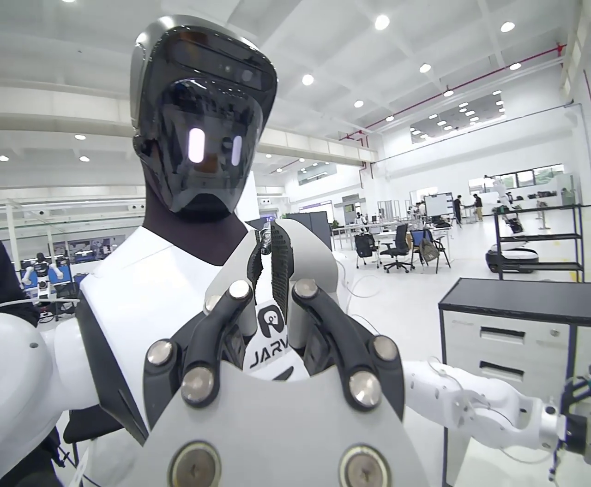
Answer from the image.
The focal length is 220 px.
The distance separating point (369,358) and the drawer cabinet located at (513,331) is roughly 0.96 metres.
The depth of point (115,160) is 4.90 metres.
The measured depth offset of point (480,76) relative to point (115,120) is 1.32 metres.
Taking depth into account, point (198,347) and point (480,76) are 7.44 metres apart.
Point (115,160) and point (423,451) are 6.51 metres apart.
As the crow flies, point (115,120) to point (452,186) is 7.67 metres.
